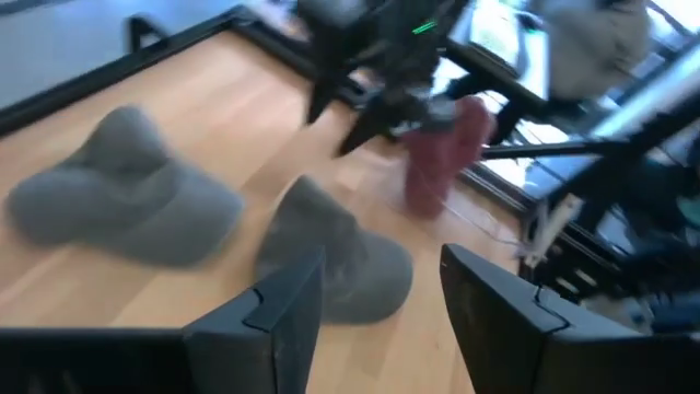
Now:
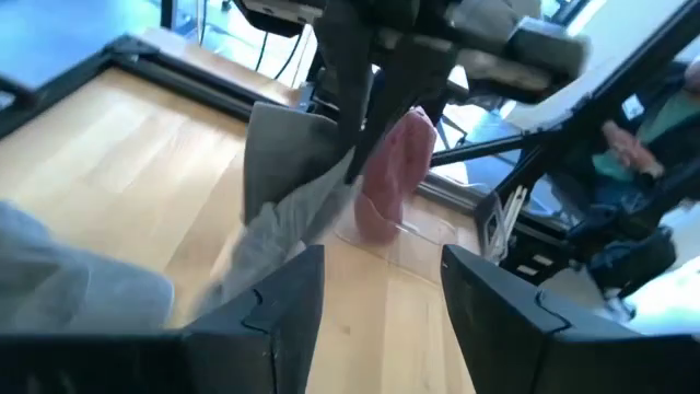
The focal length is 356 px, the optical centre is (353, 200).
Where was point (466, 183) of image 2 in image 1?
[519, 183]
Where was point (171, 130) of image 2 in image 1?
[263, 86]
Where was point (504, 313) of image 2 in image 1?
on the gripper
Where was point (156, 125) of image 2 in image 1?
[252, 80]
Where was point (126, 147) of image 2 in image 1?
[227, 92]
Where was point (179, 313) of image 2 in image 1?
[242, 228]
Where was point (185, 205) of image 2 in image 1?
[263, 146]
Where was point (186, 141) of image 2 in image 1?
[274, 97]
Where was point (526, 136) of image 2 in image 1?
[589, 144]
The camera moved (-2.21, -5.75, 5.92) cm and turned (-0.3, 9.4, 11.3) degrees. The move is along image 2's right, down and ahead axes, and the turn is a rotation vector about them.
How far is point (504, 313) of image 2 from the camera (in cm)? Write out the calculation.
Same point in image 1: it moves with the camera, so can't triangulate
Depth ≈ 7.1 cm
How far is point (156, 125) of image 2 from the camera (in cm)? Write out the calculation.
Same point in image 1: (252, 80)
Lens distortion: small
With the camera's turn undone = (252, 80) rotated by (0.3, -9.4, -11.3) degrees = (161, 99)
Shift in y = 99 - 125 = -26 px
Pixels from centre = 99 - 200 = -101 px
Depth = (focal length × move down - pixels from centre × move ahead) / shift = (356 × (-5.75) - (-101) × 5.92) / (-26) = (-2047 - (-597.92)) / (-26) = -1449.08 / (-26) = 55.7 cm
